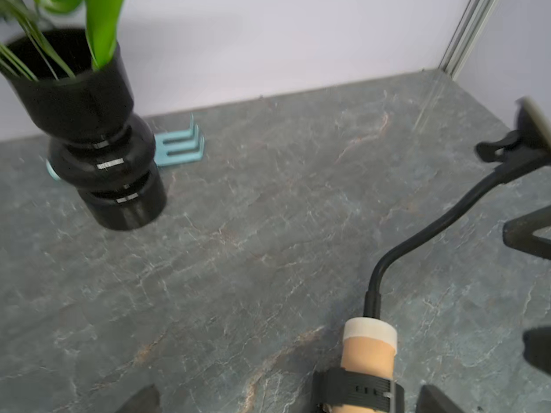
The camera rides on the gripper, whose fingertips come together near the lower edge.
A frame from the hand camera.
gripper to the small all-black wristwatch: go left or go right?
right
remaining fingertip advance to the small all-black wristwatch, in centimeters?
around 8.2 cm
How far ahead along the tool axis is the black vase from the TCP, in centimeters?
around 21.9 cm
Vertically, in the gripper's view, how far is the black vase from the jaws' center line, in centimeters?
up by 6.3 cm
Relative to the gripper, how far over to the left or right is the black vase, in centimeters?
left by 17.9 cm
